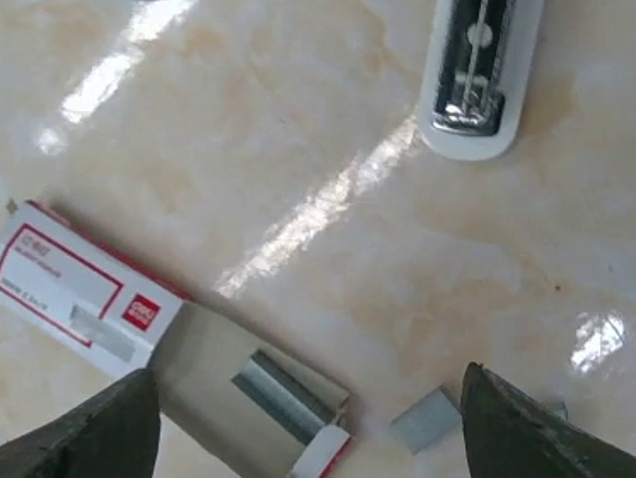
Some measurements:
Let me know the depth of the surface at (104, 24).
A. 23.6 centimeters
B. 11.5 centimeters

A

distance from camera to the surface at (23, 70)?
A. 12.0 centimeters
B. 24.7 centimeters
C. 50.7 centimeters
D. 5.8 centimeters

B

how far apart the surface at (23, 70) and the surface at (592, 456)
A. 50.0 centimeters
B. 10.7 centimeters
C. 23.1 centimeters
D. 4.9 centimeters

C

